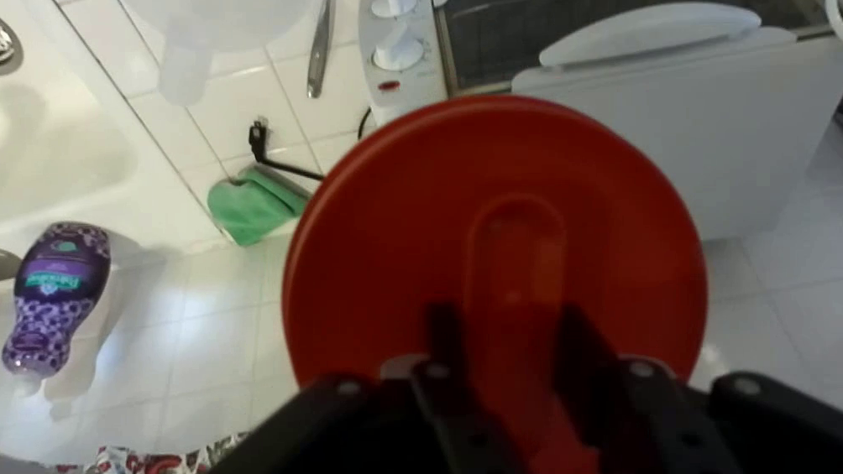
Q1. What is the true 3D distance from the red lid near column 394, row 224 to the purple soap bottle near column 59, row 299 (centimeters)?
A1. roughly 71.4 centimeters

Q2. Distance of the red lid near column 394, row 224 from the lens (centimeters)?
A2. roughly 15.3 centimeters

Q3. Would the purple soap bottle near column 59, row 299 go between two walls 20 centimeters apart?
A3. yes

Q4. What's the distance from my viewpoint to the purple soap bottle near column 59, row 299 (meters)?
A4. roughly 0.740 meters

